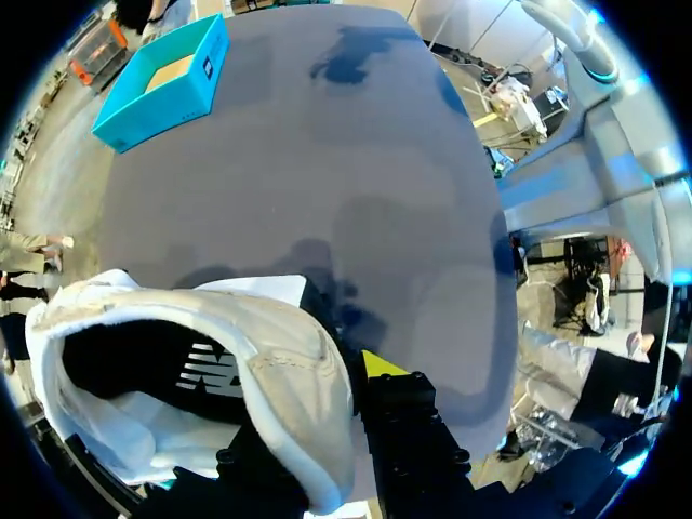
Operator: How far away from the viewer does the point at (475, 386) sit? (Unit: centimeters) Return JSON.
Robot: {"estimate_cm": 40}
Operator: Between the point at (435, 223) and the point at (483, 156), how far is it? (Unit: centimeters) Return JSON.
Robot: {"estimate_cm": 26}
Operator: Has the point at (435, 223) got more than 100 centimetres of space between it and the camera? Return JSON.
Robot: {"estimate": false}
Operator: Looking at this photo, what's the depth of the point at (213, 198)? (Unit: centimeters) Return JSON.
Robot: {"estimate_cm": 36}
